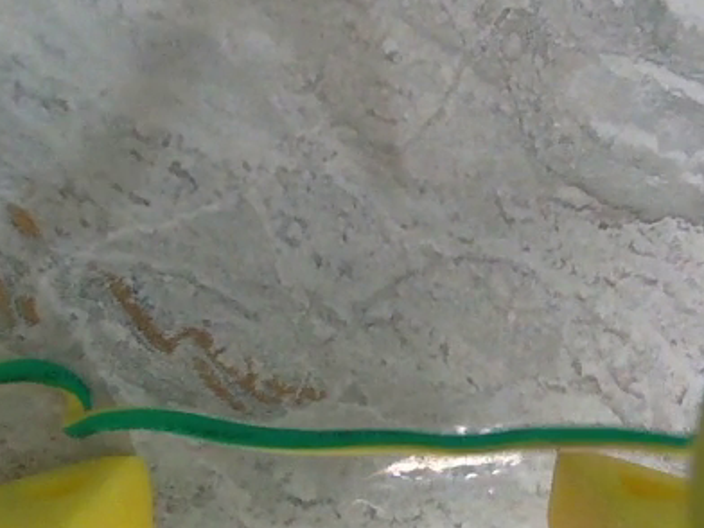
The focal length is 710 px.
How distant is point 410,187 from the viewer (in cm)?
9.8

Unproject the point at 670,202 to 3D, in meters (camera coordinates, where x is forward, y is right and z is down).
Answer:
(0.114, 0.051, -0.010)

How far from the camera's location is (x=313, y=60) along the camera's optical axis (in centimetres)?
9.0

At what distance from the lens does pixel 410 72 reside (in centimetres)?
9.5

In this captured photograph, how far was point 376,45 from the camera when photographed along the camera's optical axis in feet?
0.303

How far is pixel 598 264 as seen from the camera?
0.112 meters

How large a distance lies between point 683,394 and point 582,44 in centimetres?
6.3

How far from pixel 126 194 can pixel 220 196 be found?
12mm

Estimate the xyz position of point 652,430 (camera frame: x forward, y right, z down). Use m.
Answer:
(0.122, 0.051, 0.028)

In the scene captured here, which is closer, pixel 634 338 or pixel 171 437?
pixel 171 437

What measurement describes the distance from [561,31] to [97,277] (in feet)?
0.239

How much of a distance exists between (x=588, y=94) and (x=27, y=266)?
0.081 metres

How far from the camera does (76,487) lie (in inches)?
3.16

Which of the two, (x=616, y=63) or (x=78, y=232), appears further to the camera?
(x=616, y=63)

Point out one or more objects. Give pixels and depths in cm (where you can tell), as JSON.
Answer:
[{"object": "marble table", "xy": [293, 65], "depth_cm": 8.9}, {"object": "green-and-yellow cable", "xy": [349, 433]}]

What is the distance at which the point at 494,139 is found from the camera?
0.332 ft

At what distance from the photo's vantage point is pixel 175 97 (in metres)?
0.085
